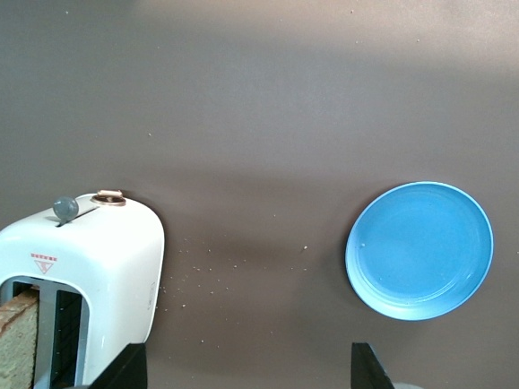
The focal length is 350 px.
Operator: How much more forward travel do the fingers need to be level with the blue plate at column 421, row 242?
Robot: Around 32.0 centimeters to go.
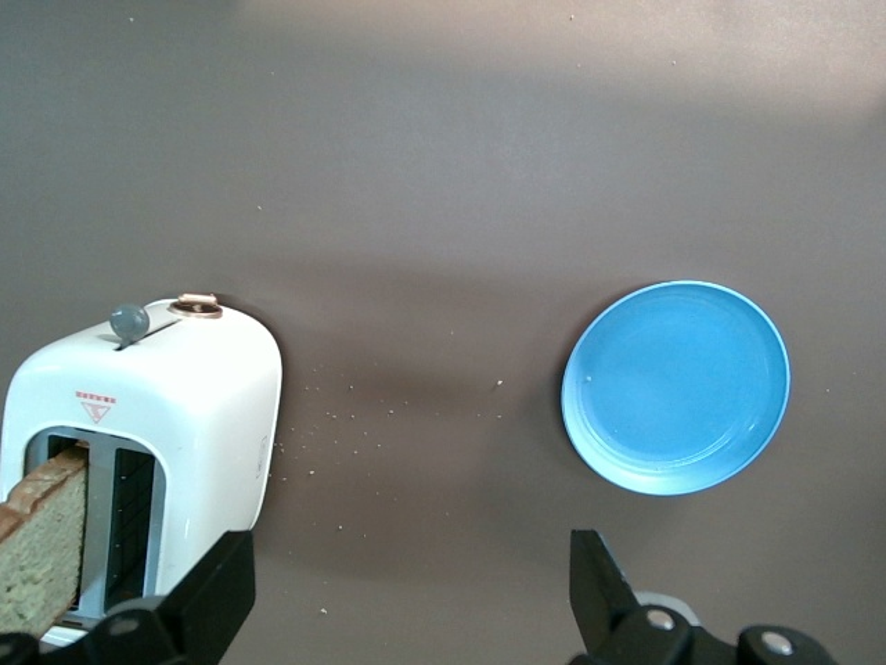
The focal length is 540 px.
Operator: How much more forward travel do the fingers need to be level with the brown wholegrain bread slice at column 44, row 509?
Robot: Around 14.1 centimeters to go.
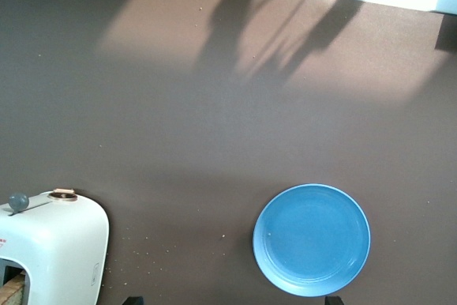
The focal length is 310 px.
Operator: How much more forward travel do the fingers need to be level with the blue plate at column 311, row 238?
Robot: Around 36.7 centimeters to go.
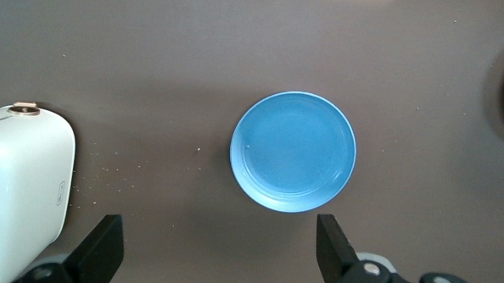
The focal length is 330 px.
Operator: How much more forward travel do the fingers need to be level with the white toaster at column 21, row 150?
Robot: Around 23.3 centimeters to go.
